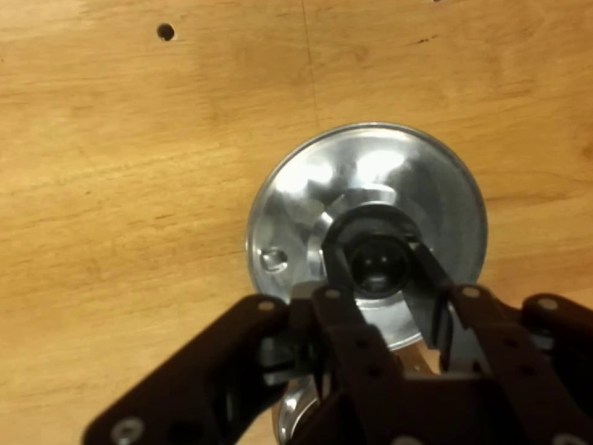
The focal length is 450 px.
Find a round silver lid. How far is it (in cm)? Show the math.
Position in the image: (373, 162)
Opposite edges: (249, 218), (481, 196)
Span in the image = sqrt((481 - 249)^2 + (218 - 196)^2) = 233 px
Real span ≈ 9.3 cm
Depth = focal length * real span / span in the image = 450 * 9.3 / 233 = 18.0 cm
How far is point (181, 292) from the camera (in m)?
0.313
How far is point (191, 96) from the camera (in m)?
0.270
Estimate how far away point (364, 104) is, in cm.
28.2
